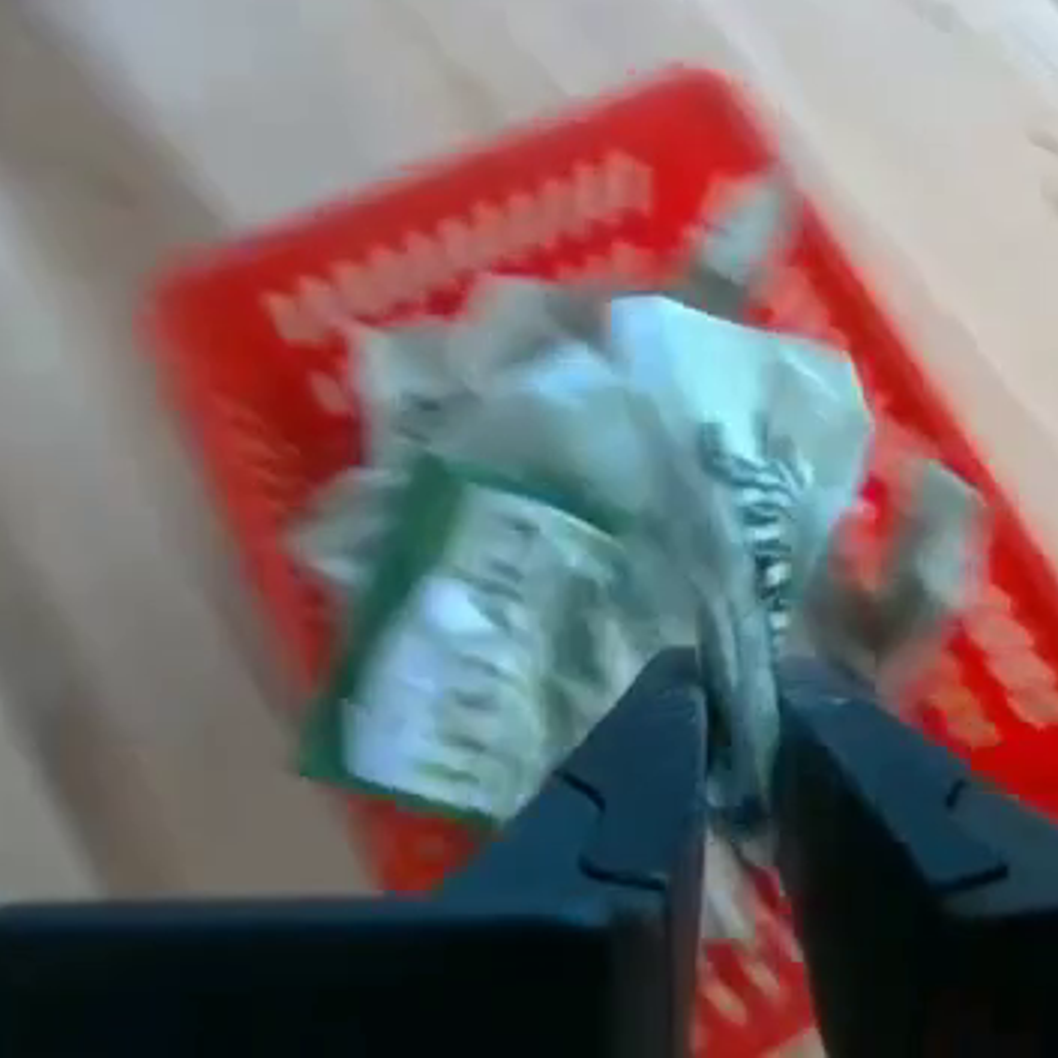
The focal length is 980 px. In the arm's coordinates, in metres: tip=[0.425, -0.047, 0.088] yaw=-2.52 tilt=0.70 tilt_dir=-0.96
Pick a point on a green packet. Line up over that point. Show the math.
Green packet: at (487, 657)
Spot straight below the gripper: (697, 767)
Error right in the picture: about -0.035 m
Error up in the picture: about 0.010 m
Picture right, in the arm's axes = (cos(yaw), sin(yaw)) = (cos(-2.52), sin(-2.52)) = (-0.813, -0.582)
Picture up, in the arm's axes = (-sin(yaw), cos(yaw)) = (0.582, -0.813)
Move = error right * picture right + error up * picture up = -0.035 * (-0.813, -0.582) + 0.010 * (0.582, -0.813) = (0.034, 0.012) m
Goal = tip + move = (0.425, -0.047) + (0.034, 0.012) = (0.459, -0.035) m
Distance to move = sqrt(0.034^2 + 0.012^2) = 0.036 m
Lined up before the move (within 0.02 m)? 0.036 >= 0.02, so no
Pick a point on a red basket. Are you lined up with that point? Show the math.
Red basket: at (579, 202)
Spot straight below the gripper: (697, 767)
Error right in the picture: about -0.025 m
Error up in the picture: about 0.105 m
Picture right, in the arm's axes = (cos(yaw), sin(yaw)) = (cos(-2.52), sin(-2.52)) = (-0.813, -0.582)
Picture up, in the arm's axes = (-sin(yaw), cos(yaw)) = (0.582, -0.813)
Move = error right * picture right + error up * picture up = -0.025 * (-0.813, -0.582) + 0.105 * (0.582, -0.813) = (0.081, -0.071) m
Goal = tip + move = (0.425, -0.047) + (0.081, -0.071) = (0.506, -0.118) m
Distance to move = sqrt(0.081^2 + (-0.071)^2) = 0.108 m
Lined up (within 0.02 m)? 0.108 >= 0.02, so no
